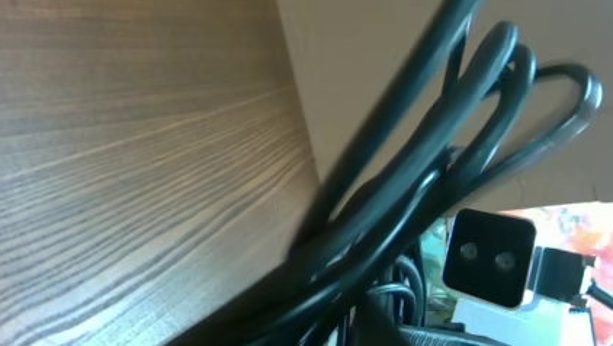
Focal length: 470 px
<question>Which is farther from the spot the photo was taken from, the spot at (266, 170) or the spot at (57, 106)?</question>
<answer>spot at (266, 170)</answer>
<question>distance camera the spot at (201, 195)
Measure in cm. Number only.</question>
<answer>56.0</answer>
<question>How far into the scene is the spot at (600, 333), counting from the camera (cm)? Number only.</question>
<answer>221.0</answer>
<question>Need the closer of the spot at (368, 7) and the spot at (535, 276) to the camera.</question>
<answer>spot at (535, 276)</answer>
